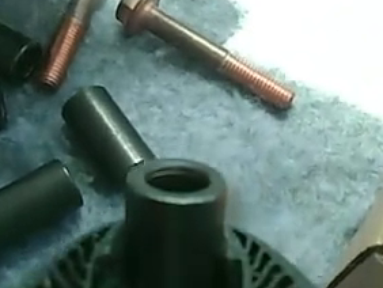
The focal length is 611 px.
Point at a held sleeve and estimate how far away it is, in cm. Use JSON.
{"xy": [177, 207], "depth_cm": 10.7}
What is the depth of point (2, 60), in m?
0.212
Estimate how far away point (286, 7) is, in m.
0.256
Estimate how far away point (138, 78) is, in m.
0.229
